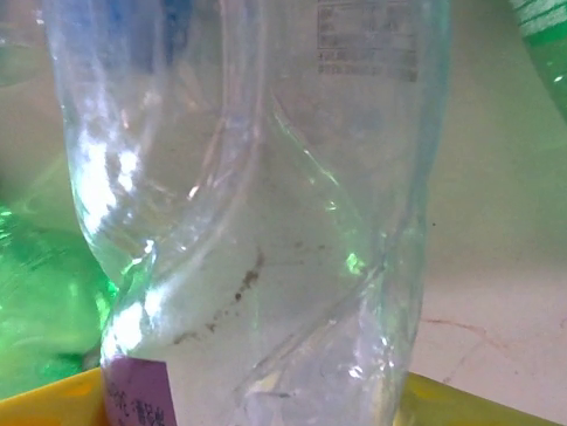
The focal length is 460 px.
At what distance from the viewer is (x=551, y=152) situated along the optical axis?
4.47 inches

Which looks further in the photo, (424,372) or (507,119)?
(424,372)

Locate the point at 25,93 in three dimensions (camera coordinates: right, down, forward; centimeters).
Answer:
(-8.0, -3.7, 13.7)

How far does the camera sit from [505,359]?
130 millimetres

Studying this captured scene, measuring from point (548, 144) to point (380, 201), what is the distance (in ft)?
0.133

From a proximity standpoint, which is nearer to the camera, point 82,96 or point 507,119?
point 507,119

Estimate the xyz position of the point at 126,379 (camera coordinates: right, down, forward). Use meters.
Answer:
(-0.023, 0.025, 0.066)

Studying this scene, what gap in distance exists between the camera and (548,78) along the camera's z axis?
8.3cm

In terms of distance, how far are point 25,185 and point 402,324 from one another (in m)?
0.127

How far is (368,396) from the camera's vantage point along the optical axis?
81mm

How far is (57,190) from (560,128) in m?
0.142

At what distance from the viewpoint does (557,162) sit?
0.373 ft

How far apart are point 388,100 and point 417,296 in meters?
0.053

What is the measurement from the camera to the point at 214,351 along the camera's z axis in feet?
0.227

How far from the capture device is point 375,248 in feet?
0.405

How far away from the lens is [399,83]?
0.117 m

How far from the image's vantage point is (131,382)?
0.216 ft

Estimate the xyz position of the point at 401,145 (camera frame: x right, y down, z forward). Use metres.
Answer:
(0.030, -0.017, 0.120)

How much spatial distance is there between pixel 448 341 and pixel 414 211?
0.129 feet

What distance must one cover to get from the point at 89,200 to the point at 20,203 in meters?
0.030
